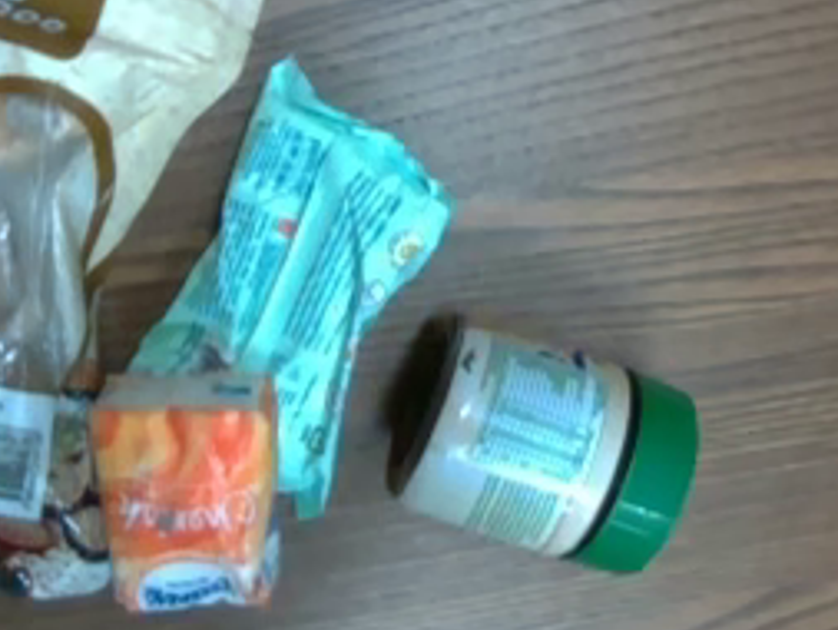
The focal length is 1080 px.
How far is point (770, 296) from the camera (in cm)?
40.3
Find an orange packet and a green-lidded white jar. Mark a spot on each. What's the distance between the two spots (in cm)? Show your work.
Orange packet: at (187, 429), depth ~ 31.8 cm
Green-lidded white jar: at (548, 449), depth ~ 32.3 cm
Difference across the image ~ 10.7 cm
Depth difference = 32.3 - 31.8 = 0.5 cm
Total distance = sqrt(difference across the image**2 + depth difference**2) = sqrt(10.7**2 + 0.5**2) = 10.7 cm
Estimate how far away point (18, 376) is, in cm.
32.5
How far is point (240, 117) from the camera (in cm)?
35.9
